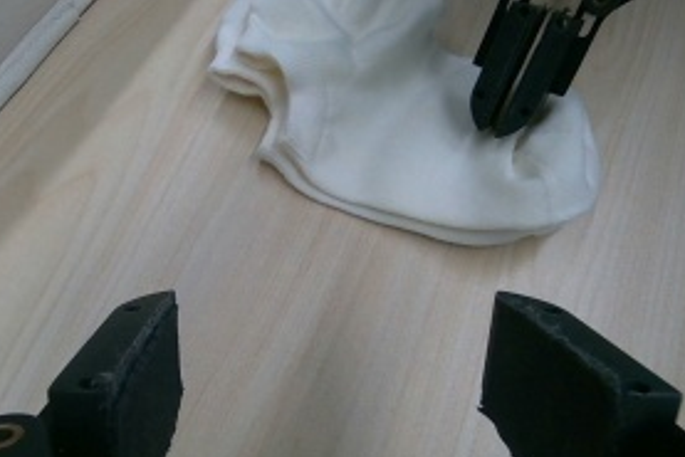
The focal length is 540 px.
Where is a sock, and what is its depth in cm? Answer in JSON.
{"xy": [382, 134], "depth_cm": 21.1}
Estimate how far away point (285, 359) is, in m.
0.174
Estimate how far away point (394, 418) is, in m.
0.169
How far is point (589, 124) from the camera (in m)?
0.216
